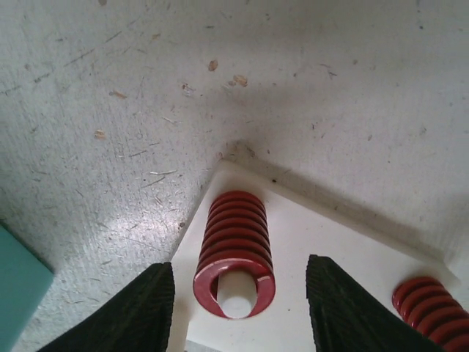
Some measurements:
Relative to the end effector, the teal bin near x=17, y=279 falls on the left.
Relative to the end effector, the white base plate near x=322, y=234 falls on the right.
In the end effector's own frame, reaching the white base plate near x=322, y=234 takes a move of 48 mm right, 27 mm down and 56 mm forward.
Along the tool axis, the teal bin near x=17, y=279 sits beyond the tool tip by 43 mm.
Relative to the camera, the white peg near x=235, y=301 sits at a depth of 92 mm.
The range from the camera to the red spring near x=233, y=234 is 108 mm.
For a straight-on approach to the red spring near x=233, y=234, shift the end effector 1 mm left and 4 mm up.
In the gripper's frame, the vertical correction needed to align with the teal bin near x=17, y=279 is 53 mm down.
